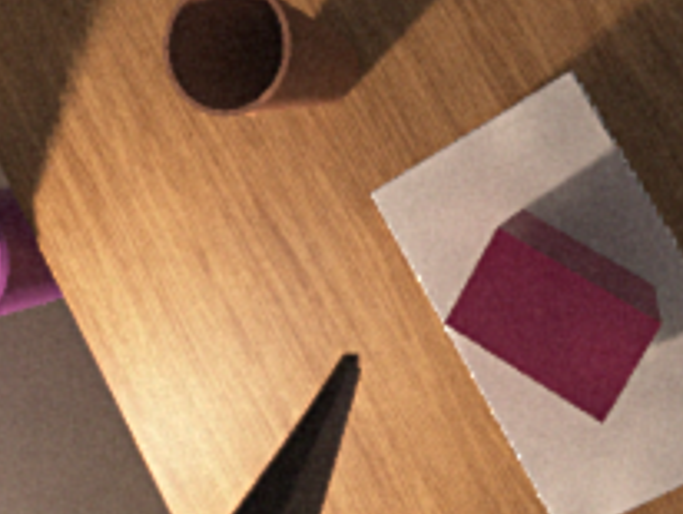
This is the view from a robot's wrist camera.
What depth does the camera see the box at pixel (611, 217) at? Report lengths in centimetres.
28.1 centimetres from the camera.
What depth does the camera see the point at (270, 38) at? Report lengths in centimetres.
39.2 centimetres from the camera.
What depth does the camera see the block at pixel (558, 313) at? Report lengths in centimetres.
23.7 centimetres from the camera.
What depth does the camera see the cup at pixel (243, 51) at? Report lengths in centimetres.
38.1 centimetres from the camera.
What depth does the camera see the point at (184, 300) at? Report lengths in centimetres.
48.3 centimetres from the camera.
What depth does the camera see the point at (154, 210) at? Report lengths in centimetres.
48.1 centimetres from the camera.
